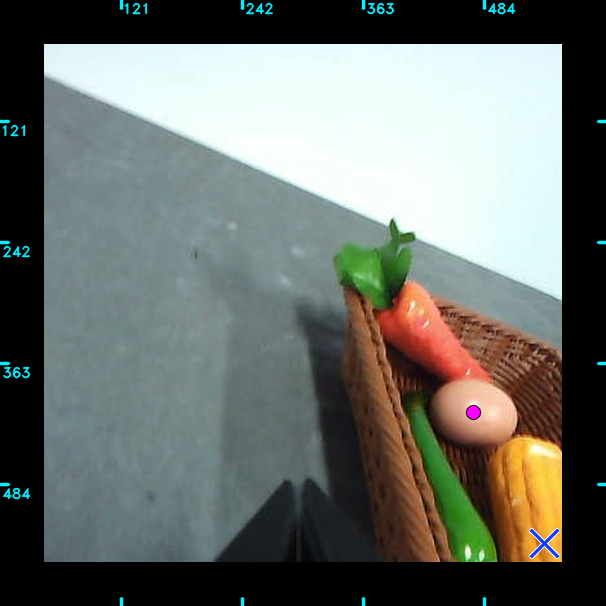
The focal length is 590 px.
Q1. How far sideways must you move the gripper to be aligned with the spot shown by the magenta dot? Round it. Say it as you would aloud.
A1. Right by eleven centimetres

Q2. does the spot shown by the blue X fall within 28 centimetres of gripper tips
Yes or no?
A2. Yes

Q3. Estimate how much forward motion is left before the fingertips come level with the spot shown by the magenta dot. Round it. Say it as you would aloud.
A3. Twenty-three centimetres

